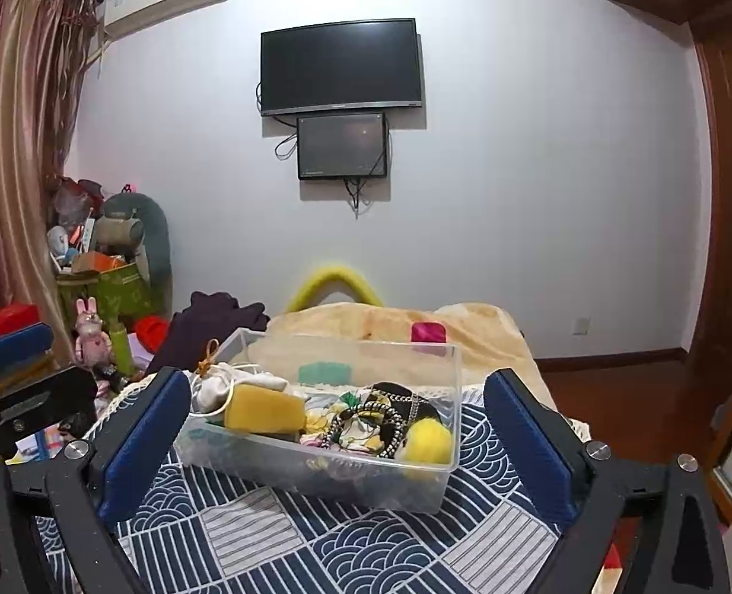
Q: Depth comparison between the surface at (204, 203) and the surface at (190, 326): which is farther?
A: the surface at (204, 203)
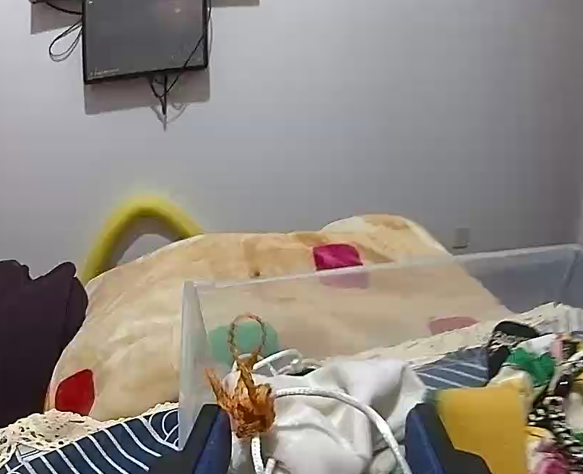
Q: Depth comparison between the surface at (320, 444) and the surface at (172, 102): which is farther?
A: the surface at (172, 102)
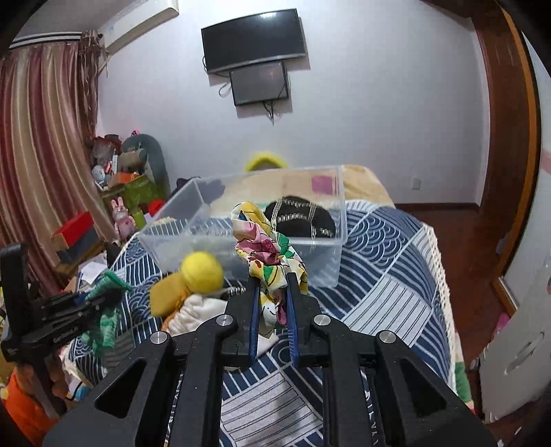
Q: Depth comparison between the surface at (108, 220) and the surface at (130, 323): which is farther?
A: the surface at (108, 220)
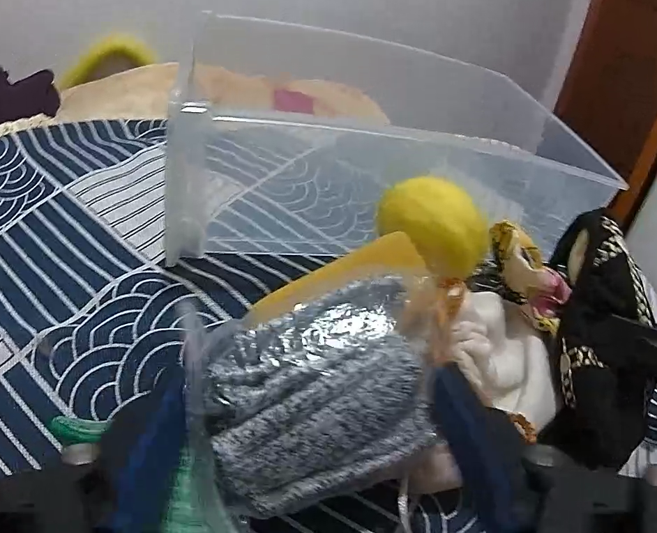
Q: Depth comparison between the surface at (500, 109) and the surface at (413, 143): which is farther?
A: the surface at (500, 109)
